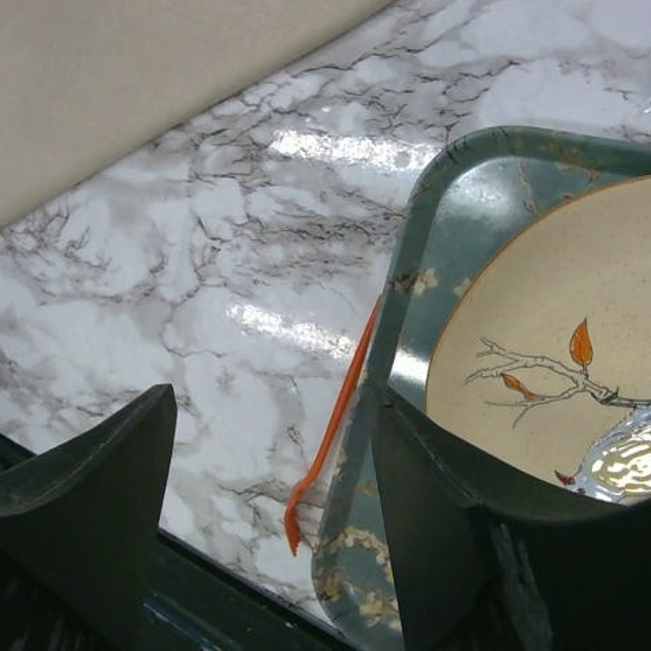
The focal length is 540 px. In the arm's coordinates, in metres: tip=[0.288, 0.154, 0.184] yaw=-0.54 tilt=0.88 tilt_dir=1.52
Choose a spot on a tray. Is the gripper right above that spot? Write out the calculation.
Tray: at (499, 178)
Going straight down, the gripper lands at: (429, 328)
Error right in the image ≈ 0.034 m
Error up in the image ≈ 0.076 m
Image right, in the arm's axes = (cos(yaw), sin(yaw)) = (cos(-0.54), sin(-0.54)) = (0.858, -0.514)
Image up, in the arm's axes = (-sin(yaw), cos(yaw)) = (0.514, 0.858)
Move = error right × image right + error up × image up = 0.034 × (0.858, -0.514) + 0.076 × (0.514, 0.858) = (0.068, 0.048) m
New position = tip + move = (0.288, 0.154) + (0.068, 0.048) = (0.356, 0.202) m
Length of the move = √(0.068² + 0.048²) = 0.083 m
Lined up (within 0.02 m)? 0.083 ≥ 0.02, so no
